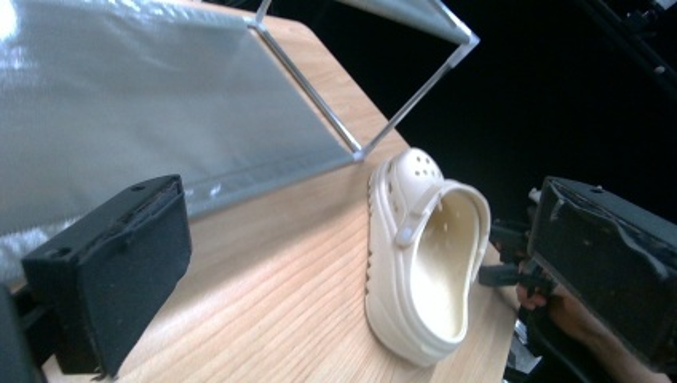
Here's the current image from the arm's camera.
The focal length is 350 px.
3D distance between the point at (344, 264) and the point at (475, 101): 981 millimeters
the point at (475, 101) z-depth: 1131 millimeters
larger camera distance the point at (184, 335) or the point at (150, 238): the point at (184, 335)
nearest to cam (the point at (589, 158)|the point at (344, 264)): the point at (344, 264)
the point at (631, 31) vs the point at (355, 31) closest: the point at (631, 31)
